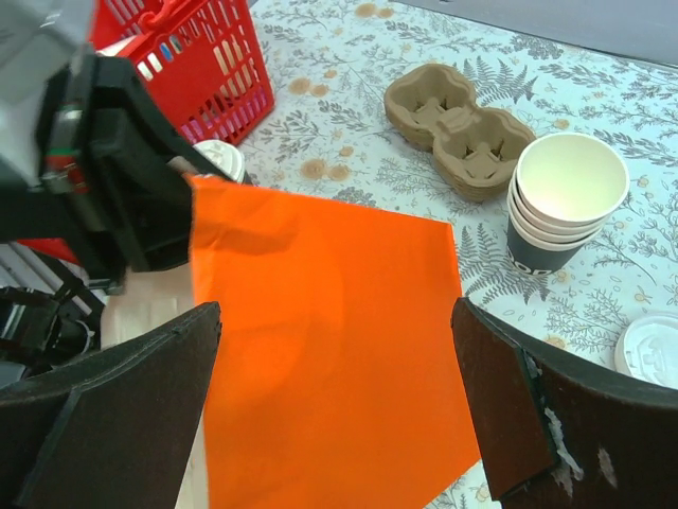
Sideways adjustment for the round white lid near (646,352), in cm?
29.6 right
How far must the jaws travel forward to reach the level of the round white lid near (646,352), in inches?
4.2
